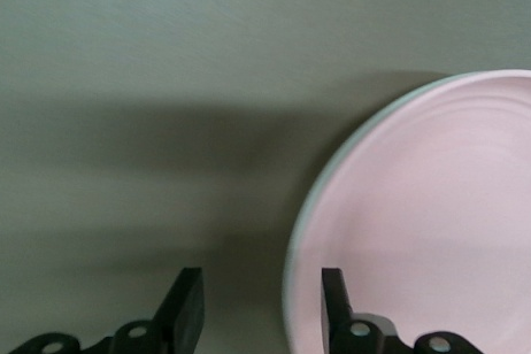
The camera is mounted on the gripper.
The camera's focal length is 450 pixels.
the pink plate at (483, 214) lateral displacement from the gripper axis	0.113 m right.
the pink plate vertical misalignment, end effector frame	0.009 m up.
